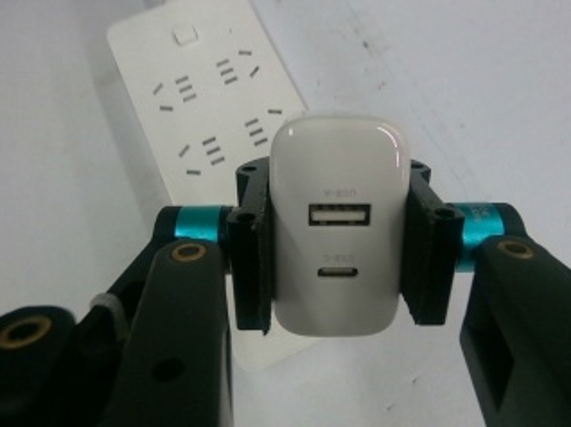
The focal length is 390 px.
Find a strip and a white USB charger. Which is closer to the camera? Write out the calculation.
Strip: at (214, 94), depth ≈ 21.9 cm
White USB charger: at (336, 225), depth ≈ 8.9 cm
Compare the depths: 8.9 < 21.9
Answer: white USB charger
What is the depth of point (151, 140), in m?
0.212
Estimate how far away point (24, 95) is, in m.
0.255
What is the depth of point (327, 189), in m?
0.087
